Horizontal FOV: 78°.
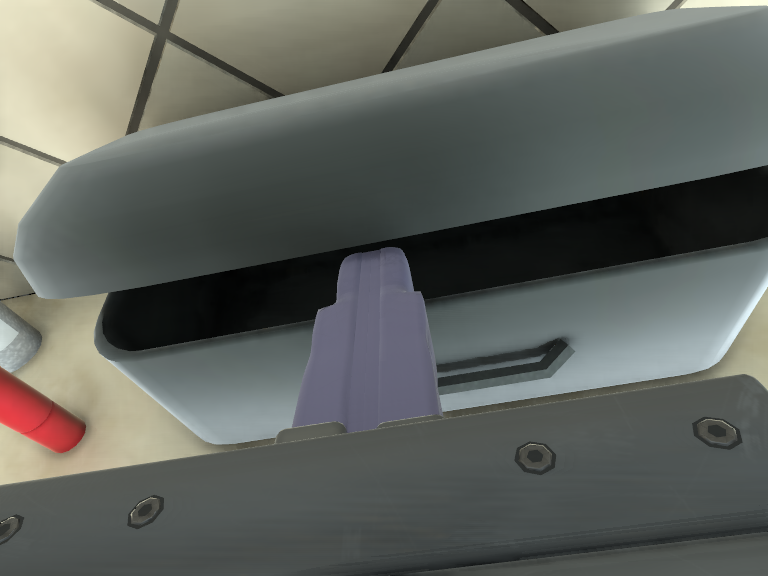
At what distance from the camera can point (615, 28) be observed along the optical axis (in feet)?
0.55

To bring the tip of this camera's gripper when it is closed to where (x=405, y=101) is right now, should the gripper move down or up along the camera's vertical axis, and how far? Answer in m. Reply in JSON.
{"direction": "up", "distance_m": 0.051}

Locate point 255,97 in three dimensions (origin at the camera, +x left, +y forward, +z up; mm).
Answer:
(69, 254, 102)

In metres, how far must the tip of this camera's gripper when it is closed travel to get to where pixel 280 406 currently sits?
0.09

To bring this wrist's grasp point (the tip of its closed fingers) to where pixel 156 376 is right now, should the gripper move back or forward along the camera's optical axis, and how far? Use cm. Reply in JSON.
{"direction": "forward", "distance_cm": 3.3}

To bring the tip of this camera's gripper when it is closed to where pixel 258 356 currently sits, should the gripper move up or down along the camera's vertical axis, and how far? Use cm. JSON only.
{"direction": "down", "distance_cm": 2.9}

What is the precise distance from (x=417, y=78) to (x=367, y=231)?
6.3 cm

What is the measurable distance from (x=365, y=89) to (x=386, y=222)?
6.0cm

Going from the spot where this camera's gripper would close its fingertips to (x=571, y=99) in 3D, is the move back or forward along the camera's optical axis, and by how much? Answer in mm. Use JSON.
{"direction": "back", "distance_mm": 23}

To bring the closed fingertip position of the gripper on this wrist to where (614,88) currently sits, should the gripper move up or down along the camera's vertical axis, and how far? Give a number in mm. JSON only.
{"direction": "up", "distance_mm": 51}

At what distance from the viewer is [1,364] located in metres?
0.30

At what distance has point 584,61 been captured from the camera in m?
0.13

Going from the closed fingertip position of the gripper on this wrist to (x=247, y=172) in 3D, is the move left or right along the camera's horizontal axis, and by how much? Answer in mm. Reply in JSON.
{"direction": "left", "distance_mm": 38}

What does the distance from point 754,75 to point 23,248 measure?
21.7 cm

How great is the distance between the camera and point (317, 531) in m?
0.06

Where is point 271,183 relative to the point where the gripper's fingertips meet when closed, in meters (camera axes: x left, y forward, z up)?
(0.031, -0.016, 0.027)

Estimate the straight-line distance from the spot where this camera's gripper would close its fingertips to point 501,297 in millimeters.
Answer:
44

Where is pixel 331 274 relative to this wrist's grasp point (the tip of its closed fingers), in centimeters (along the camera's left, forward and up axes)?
(3.1, 14.5, 0.5)

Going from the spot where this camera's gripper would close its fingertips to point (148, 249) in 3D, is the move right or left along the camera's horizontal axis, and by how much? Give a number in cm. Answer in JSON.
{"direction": "left", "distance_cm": 6.9}

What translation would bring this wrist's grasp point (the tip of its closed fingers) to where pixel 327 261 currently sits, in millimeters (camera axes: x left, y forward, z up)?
(34, 146, 13)
